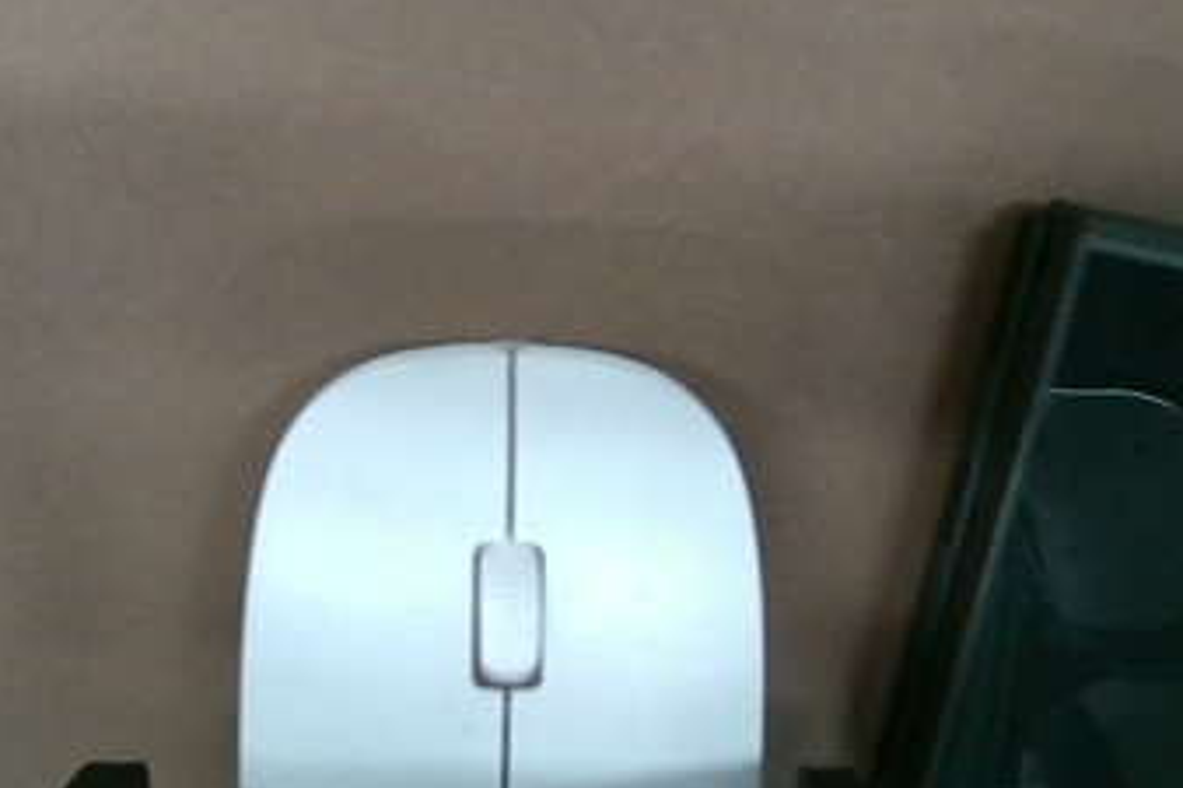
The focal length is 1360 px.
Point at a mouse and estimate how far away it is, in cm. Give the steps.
Location: (502, 593)
Opposite edges: (239, 766), (761, 766)
Apparent size = 761 - 239 = 522 px
True size ~ 5.5 cm
Depth = focal length * true size / apparent size = 1360 * 5.5 / 522 = 14.3 cm
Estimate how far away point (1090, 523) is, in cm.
15.1
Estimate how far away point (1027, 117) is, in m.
0.15
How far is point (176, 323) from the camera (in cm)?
15.3
